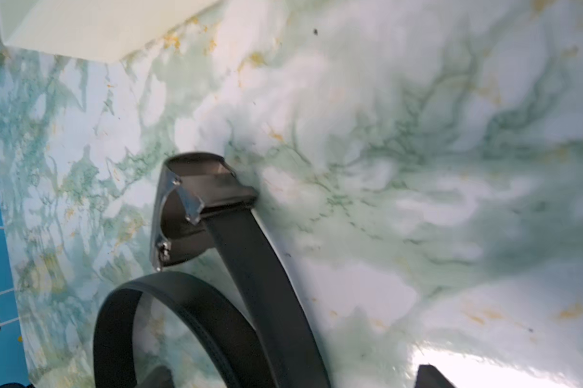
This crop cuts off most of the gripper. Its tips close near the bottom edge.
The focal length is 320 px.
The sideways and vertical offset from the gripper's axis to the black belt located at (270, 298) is 0.7 cm left and 2.4 cm down.
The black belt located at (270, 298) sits 6.6 cm from the gripper's fingertips.
